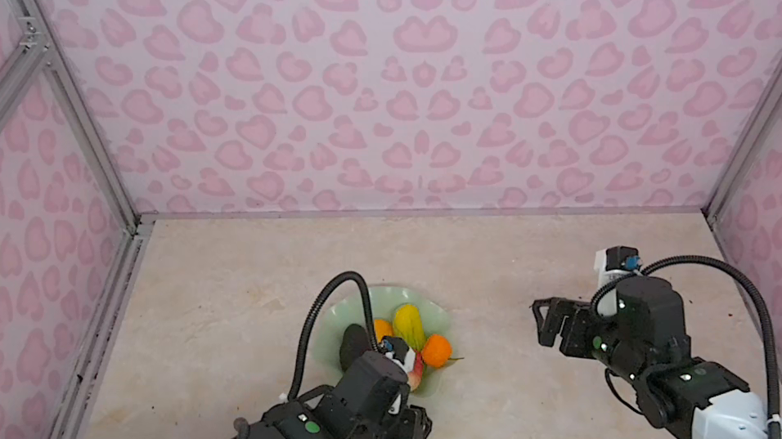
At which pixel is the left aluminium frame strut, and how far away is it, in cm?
(27, 53), 90.9 cm
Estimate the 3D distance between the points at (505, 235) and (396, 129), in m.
0.30
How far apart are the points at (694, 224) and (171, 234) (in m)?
1.04
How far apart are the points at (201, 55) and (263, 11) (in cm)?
13.3
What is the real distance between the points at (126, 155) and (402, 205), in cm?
53.8
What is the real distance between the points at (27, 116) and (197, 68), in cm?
27.0
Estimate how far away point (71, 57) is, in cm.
100.1
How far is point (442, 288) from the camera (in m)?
1.12
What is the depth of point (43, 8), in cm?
93.2
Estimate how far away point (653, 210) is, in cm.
125.6
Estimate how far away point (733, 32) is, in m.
0.98
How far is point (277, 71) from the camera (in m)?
1.03
